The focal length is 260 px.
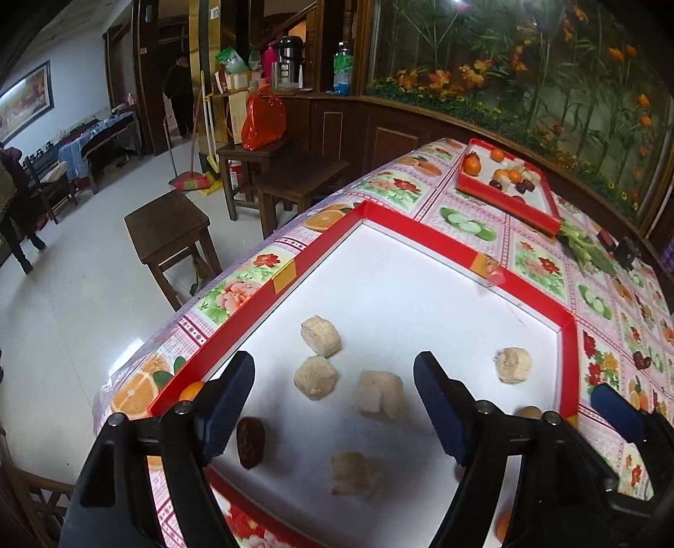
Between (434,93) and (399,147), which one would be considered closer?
(434,93)

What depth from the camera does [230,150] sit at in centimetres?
101.8

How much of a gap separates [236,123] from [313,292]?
45.18 inches

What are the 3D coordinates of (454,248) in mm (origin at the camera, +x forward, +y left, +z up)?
(200, -101, 31)

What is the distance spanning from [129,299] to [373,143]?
1.365 m

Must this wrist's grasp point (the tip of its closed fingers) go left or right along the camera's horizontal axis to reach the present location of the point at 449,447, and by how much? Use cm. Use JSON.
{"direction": "right", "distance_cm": 3.9}

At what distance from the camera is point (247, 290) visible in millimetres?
176

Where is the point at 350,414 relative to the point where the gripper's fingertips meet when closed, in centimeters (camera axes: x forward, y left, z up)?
(-0.3, -0.9, -3.4)

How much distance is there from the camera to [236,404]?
88 millimetres

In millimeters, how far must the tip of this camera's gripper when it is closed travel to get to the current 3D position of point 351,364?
23

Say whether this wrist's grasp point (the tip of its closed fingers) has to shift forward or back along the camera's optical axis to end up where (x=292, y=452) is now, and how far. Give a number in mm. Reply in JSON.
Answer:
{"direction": "back", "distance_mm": 19}

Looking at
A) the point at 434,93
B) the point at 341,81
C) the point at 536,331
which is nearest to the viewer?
the point at 536,331

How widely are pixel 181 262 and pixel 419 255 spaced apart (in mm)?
1169

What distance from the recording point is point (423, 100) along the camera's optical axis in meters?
0.856

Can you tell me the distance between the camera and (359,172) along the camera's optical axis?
4.037 ft

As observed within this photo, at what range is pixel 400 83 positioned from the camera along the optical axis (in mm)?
863

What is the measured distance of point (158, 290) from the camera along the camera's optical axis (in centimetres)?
97.8

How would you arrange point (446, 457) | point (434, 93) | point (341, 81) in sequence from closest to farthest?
point (446, 457), point (434, 93), point (341, 81)

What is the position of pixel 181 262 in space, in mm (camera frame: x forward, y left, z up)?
(1072, 718, 106)

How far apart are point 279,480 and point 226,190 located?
133.3cm

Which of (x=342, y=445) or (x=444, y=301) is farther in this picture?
(x=444, y=301)

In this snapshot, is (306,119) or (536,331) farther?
(306,119)

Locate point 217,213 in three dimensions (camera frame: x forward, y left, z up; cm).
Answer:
(137.8, 68.0, 42.4)

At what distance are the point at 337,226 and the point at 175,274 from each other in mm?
1110

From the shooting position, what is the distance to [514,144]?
0.752m

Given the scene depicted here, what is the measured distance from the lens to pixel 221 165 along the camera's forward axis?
107.7cm

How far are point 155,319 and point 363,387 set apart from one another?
3.528 ft
